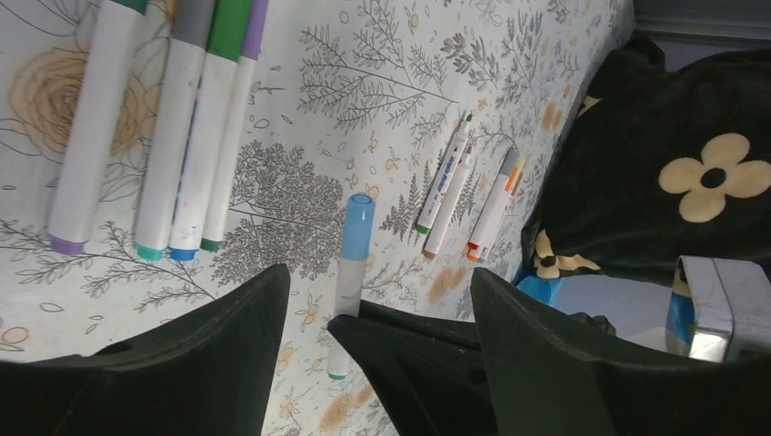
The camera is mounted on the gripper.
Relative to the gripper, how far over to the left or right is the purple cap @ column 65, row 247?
Close to 11.7 centimetres to the left.
